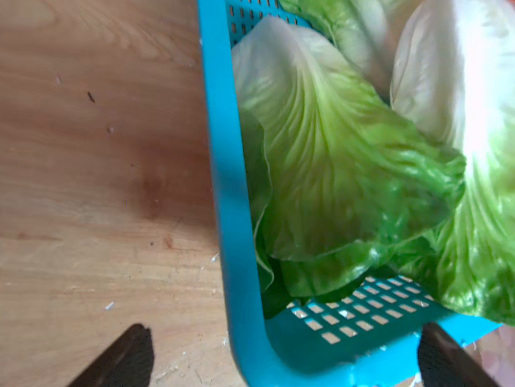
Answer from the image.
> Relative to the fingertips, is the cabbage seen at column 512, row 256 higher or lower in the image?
In the image, the cabbage seen at column 512, row 256 appears higher than the fingertips.
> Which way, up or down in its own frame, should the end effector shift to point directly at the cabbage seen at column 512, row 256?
Move the gripper down.
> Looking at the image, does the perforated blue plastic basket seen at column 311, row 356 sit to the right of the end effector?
yes
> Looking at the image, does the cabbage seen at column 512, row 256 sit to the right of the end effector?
yes
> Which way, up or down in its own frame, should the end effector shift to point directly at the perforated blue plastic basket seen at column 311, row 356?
It's down.
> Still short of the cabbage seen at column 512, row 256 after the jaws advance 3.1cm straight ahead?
yes
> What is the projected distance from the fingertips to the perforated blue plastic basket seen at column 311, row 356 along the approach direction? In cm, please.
2.4cm ahead.
